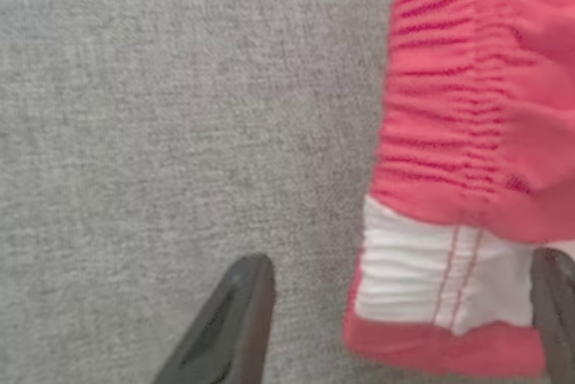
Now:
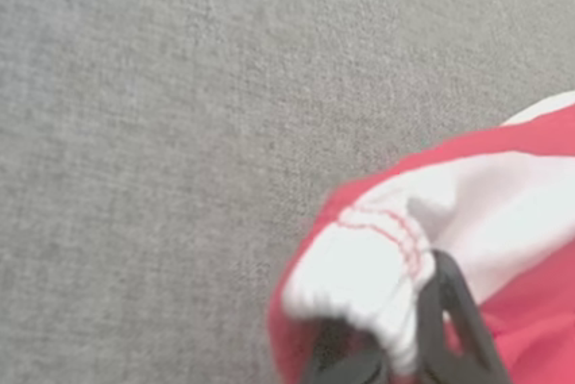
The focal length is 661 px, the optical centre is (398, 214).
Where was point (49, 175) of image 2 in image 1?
out of view
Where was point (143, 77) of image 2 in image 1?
out of view
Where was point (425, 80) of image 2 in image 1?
out of view
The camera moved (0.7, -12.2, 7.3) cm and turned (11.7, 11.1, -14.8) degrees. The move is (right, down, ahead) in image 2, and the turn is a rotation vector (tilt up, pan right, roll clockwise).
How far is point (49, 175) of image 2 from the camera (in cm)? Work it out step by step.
Same point in image 1: out of view, so can't triangulate
Estimated depth: about 12.4 cm
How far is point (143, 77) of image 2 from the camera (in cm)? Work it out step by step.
Same point in image 1: out of view, so can't triangulate
Estimated depth: about 14.6 cm
